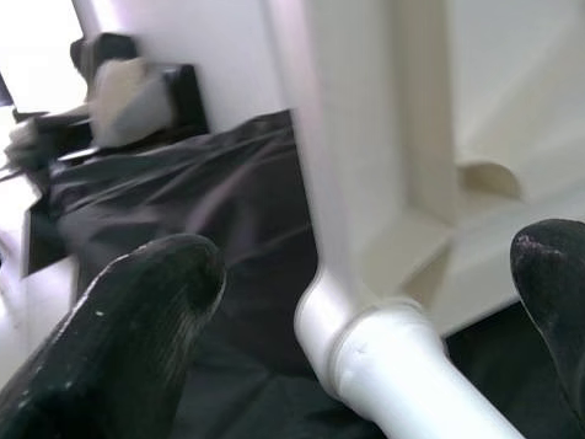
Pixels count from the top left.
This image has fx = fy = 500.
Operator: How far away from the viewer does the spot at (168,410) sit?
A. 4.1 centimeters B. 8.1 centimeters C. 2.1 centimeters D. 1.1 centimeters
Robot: B
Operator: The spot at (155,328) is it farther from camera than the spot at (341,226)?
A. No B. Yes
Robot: A
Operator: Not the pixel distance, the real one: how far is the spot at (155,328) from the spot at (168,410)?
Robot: 1.5 centimeters
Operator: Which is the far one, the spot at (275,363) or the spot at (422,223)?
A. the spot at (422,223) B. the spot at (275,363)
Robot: B
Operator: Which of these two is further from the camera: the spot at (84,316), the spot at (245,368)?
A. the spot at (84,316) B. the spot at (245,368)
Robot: B
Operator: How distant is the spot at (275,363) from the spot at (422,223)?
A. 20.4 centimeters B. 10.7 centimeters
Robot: B
